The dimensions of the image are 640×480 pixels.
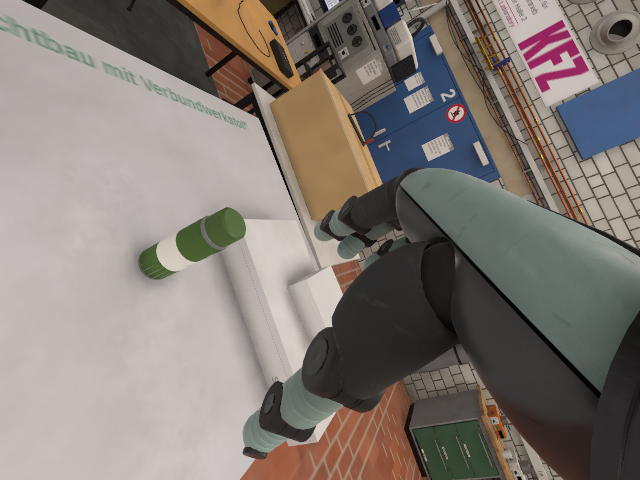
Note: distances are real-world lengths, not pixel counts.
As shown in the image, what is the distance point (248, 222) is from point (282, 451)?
1614mm

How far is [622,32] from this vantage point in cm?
319.2

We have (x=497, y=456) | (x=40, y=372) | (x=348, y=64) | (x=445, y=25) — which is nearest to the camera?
(x=40, y=372)

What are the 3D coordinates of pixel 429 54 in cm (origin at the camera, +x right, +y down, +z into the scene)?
(139.6, -236.5, 397.8)

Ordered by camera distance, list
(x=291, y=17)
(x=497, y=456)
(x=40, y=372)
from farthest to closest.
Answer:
(x=291, y=17)
(x=497, y=456)
(x=40, y=372)

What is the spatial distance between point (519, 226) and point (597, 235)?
1.4 centimetres

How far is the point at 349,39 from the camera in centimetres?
290.5

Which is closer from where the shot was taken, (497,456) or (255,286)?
(255,286)

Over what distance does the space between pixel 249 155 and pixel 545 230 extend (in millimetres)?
1156

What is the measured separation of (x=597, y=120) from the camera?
130.17 inches

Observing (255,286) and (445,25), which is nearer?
(255,286)

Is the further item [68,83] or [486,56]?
[486,56]

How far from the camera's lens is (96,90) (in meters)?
0.655

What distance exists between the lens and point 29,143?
0.502m

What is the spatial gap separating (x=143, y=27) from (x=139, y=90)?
6.385ft

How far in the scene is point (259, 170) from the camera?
115.8cm

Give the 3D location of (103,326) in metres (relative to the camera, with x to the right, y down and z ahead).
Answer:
(-0.344, 0.137, 0.496)

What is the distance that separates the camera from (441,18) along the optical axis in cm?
392.2

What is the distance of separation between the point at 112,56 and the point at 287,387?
0.917 meters

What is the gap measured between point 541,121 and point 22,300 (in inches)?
177.09

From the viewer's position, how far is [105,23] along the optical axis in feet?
6.100

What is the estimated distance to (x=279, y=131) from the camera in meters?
1.505

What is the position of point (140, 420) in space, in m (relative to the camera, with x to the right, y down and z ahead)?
(-0.282, 0.284, 0.491)
